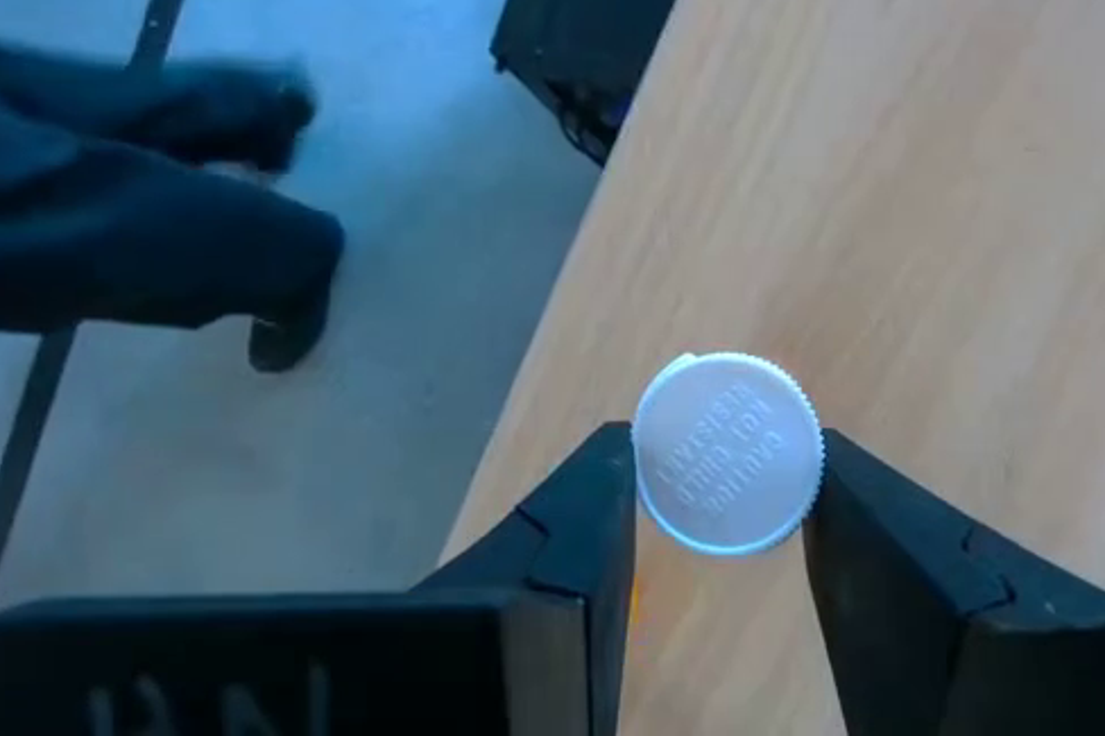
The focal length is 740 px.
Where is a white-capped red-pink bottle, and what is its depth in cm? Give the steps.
Position in the image: (723, 449)
Endpoints: (729, 352), (729, 553)
Size in pixels = 553 - 352 = 201 px
Physical size ~ 2.7 cm
Depth = focal length * physical size / size in pixels = 740 * 2.7 / 201 = 9.9 cm
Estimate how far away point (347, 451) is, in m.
1.228
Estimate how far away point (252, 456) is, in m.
1.269
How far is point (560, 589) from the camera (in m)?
0.060
